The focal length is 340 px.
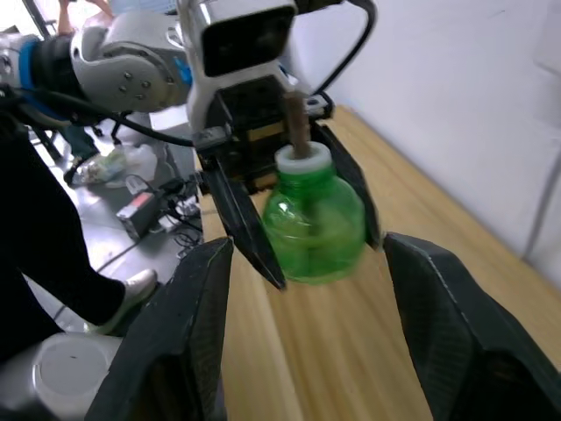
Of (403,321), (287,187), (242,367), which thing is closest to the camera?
(403,321)

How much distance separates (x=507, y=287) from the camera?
1.028ft

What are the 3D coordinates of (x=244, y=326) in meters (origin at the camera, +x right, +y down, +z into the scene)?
(-0.033, 0.109, 0.323)

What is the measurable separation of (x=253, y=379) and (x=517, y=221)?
0.312 metres

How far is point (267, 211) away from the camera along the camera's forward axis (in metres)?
0.145

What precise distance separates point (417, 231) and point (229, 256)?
1.088ft

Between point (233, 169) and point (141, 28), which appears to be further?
point (141, 28)

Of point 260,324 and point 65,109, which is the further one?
point 260,324

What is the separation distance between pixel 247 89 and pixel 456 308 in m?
0.157

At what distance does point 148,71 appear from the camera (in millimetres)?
232

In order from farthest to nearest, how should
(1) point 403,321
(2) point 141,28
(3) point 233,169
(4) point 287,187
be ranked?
(2) point 141,28 > (3) point 233,169 > (4) point 287,187 > (1) point 403,321

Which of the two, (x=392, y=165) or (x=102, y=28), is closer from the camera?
(x=102, y=28)

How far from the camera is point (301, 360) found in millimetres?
290

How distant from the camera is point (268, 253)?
5.71 inches

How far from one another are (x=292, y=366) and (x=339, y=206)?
0.202 metres

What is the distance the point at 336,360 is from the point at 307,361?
0.024 metres

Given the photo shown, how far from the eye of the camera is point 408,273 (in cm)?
8.6

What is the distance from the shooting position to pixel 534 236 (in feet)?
1.125

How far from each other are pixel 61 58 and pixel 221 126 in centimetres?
15.0

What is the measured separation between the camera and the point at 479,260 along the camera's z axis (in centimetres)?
34.0

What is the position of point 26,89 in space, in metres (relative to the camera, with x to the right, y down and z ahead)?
(-0.186, -0.089, 0.248)

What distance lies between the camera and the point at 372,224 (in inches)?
6.21

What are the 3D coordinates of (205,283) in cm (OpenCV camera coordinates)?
(-1.6, 1.5, 7.2)
